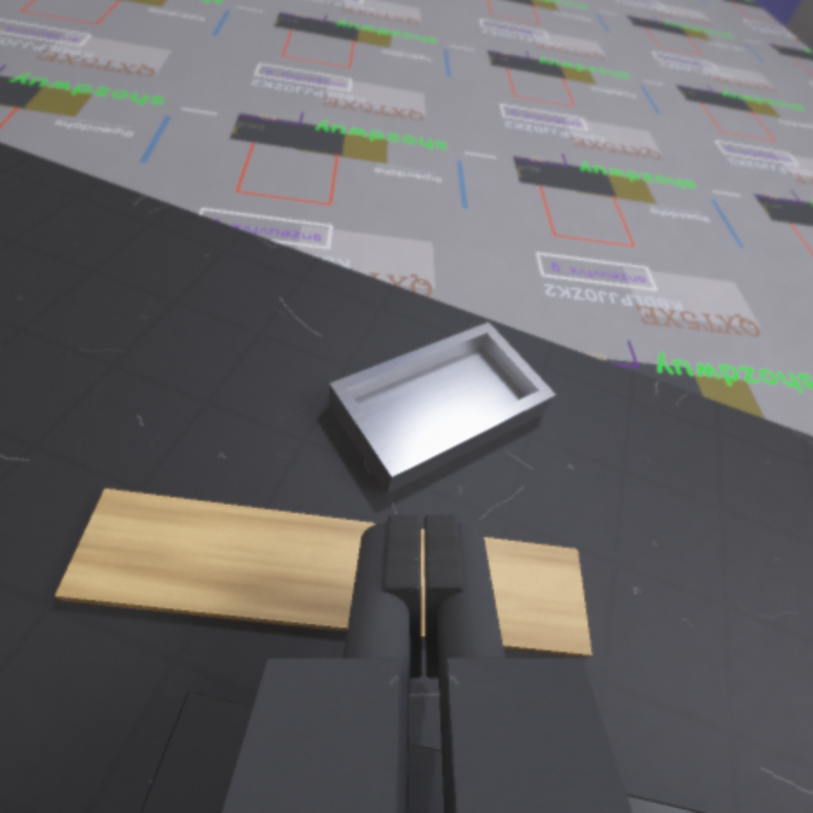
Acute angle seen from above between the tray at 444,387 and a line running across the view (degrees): 33
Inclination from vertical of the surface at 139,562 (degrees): 90
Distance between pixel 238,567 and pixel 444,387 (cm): 9.4
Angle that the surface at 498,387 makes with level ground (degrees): 0
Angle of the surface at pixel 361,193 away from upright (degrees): 90
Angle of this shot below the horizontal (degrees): 53
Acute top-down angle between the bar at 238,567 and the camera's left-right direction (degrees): 4
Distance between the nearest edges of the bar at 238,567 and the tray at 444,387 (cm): 1.2
